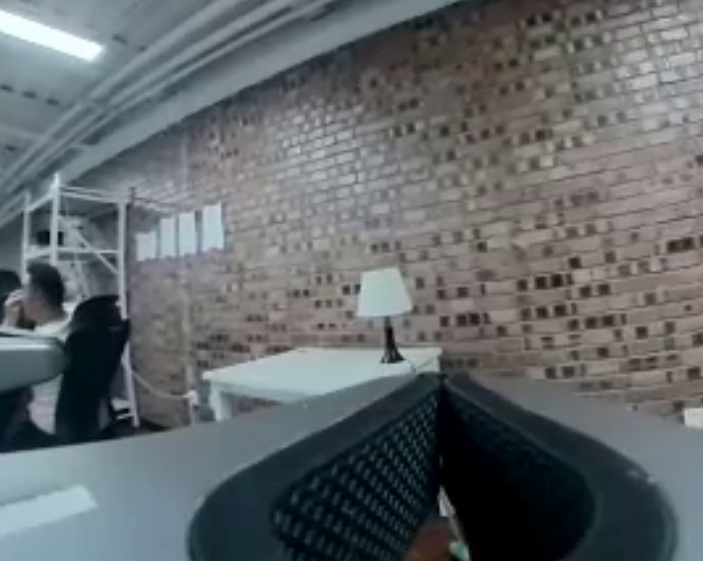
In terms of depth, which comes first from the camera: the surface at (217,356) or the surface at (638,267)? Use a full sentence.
Measured from the camera, the closer of the surface at (217,356) and the surface at (638,267) is the surface at (638,267).
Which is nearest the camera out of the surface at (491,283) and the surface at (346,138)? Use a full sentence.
Comparing the surface at (491,283) with the surface at (346,138), the nearer to the camera is the surface at (491,283).
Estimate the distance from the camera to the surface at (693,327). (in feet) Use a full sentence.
The range from the camera to the surface at (693,327) is 3.8 ft.
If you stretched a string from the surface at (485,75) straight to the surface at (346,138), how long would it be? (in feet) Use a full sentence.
Between the surface at (485,75) and the surface at (346,138), the distance is 2.6 ft.
